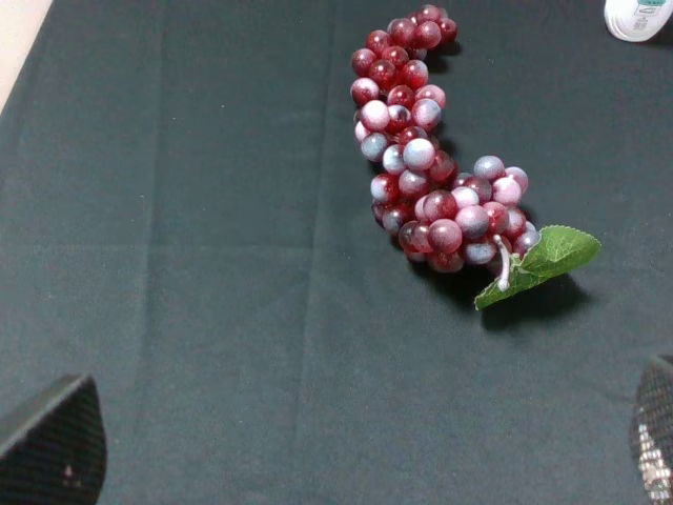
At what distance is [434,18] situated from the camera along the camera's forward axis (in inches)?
18.48

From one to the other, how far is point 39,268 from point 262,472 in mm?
182

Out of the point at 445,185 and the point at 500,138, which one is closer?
the point at 445,185

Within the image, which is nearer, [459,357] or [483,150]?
[459,357]

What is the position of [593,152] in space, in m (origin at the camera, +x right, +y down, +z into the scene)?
(0.173, -0.072, 0.443)

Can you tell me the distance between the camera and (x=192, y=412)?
344 mm

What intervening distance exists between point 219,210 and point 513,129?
21.3 cm

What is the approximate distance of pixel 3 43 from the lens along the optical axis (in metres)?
0.479

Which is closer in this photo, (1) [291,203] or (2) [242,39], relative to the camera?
(1) [291,203]

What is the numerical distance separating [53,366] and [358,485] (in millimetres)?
178

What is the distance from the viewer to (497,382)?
358mm

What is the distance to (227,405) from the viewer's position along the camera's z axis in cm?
34.7

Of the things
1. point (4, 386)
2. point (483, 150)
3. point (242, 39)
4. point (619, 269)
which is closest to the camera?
point (4, 386)

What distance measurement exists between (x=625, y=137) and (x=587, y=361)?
0.177 metres

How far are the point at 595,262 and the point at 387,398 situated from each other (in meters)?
0.159

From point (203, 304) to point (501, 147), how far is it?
0.228 meters

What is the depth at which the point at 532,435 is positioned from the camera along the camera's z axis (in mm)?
344

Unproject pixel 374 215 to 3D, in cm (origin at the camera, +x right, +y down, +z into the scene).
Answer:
(2.1, -2.6, 40.6)

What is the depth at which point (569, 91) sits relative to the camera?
1.546ft

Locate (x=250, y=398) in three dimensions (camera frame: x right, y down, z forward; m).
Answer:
(-0.050, 0.077, 0.349)

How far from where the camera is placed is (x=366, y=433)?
341 mm

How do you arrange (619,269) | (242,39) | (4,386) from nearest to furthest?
1. (4,386)
2. (619,269)
3. (242,39)

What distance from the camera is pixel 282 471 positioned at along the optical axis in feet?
1.083
